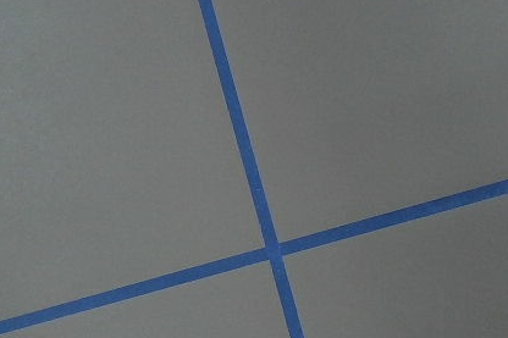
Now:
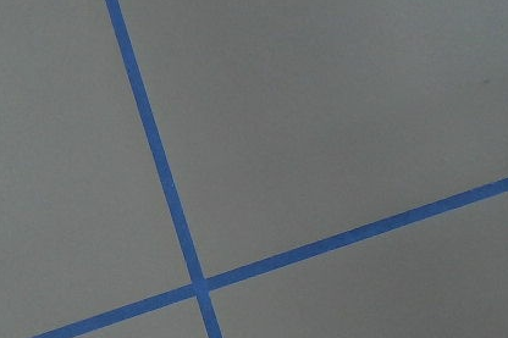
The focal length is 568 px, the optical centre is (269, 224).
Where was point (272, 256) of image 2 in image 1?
[349, 224]
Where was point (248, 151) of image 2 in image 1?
[329, 114]
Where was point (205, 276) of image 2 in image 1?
[279, 240]
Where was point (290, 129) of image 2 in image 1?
[374, 92]
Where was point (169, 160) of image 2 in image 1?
[247, 120]
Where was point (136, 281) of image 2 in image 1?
[210, 241]
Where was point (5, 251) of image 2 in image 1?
[83, 206]
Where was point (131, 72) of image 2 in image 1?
[211, 27]
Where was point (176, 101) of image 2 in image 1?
[256, 59]
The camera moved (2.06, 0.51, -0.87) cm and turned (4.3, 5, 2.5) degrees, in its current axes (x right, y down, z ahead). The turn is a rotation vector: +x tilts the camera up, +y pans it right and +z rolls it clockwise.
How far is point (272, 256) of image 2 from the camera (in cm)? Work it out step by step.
Same point in image 1: (349, 224)
Lens distortion: small
Without the rotation = (349, 224) rotated by (-4.3, -5, -2.5) degrees = (300, 264)
Parallax in x = 300 - 272 = 28 px
Pixels from centre = 300 - 269 = 31 px
Depth = (focal length * move right - pixels from centre * move ahead) / parallax = (568 * 2.06 - 31 * (-0.87)) / 28 = (1170.08 - (-26.97)) / 28 = 1197.05 / 28 = 42.8 cm
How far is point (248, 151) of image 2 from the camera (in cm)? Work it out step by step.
Same point in image 1: (329, 114)
Lens distortion: small
Without the rotation = (329, 114) rotated by (-4.3, -5, -2.5) degrees = (275, 157)
Parallax in x = 275 - 248 = 27 px
Pixels from centre = 275 - 269 = 6 px
Depth = (focal length * move right - pixels from centre * move ahead) / parallax = (568 * 2.06 - 6 * (-0.87)) / 27 = (1170.08 - (-5.22)) / 27 = 1175.3 / 27 = 43.5 cm
